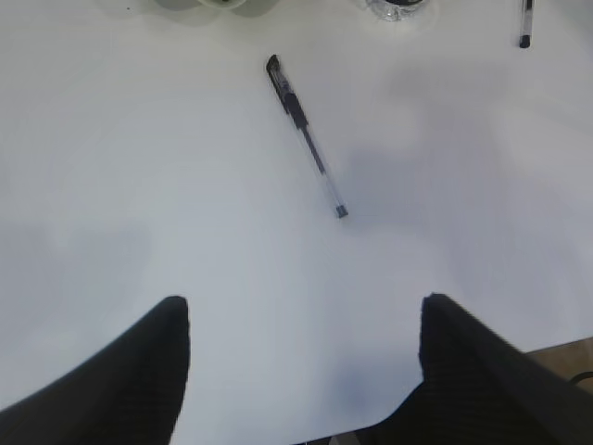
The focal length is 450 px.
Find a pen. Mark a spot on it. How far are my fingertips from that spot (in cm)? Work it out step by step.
Where the fingertips would meet: pixel (305, 327), depth ~ 12.0 cm
Pen: pixel (287, 96), depth ~ 38.3 cm
Ahead = object depth - fingertip depth = 38.3 - 12.0 = 26.3 cm
Right of the fingertips ~ -1.0 cm
Down from the fingertips ~ -12.5 cm
Distance = sqrt(ahead**2 + right**2 + down**2) = sqrt(26.3**2 + (-1.0)**2 + (-12.5)**2) = 29.1 cm
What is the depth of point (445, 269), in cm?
36.6
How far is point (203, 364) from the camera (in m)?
0.341
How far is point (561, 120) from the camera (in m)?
0.397
